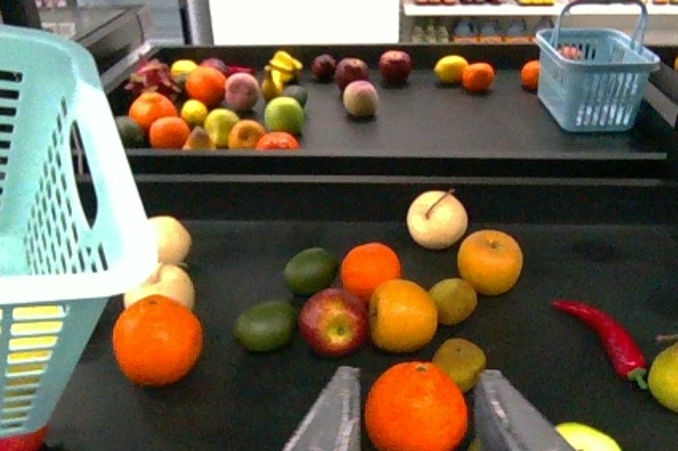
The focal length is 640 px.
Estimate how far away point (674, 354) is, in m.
0.66
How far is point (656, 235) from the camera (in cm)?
96.9
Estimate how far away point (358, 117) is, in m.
1.50
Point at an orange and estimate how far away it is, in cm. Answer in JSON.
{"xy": [417, 437], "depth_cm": 57.3}
